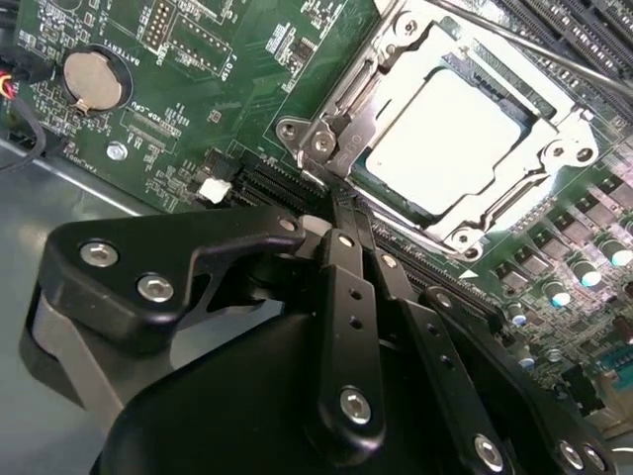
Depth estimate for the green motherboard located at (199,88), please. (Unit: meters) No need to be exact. 0.14
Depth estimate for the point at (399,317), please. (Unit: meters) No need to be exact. 0.10
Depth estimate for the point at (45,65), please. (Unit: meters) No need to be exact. 0.14
